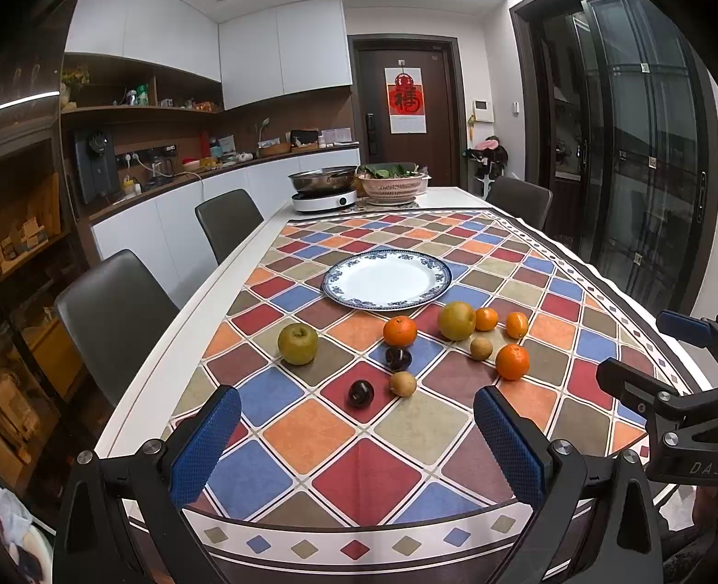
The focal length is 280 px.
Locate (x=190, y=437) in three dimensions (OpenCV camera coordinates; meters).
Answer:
(-0.052, 0.044, 0.067)

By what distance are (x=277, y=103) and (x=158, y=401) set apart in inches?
93.14

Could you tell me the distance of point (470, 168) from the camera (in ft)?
7.326

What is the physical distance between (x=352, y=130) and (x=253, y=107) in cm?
85.2

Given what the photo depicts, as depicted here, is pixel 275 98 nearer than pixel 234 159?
Yes

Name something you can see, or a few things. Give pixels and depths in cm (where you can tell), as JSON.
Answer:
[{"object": "empty blue-rimmed white plate", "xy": [387, 280], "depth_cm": 48.3}, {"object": "steel pot", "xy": [325, 187], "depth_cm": 95.0}, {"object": "glass door", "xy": [646, 155]}]

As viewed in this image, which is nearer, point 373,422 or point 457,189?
point 373,422

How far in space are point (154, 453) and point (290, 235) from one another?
2.553ft

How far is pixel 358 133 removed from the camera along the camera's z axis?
210.9 cm

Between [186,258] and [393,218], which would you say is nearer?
[393,218]

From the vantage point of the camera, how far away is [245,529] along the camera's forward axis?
0.494 ft

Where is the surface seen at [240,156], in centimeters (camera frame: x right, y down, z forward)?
(-96.7, -112.5, 198.6)

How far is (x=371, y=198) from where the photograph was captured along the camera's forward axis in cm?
100.8

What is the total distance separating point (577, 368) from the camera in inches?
10.10

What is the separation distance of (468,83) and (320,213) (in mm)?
2105

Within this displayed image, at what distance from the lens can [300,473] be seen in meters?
0.201

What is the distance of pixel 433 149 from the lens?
233.8 cm

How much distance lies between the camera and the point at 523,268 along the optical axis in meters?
0.493
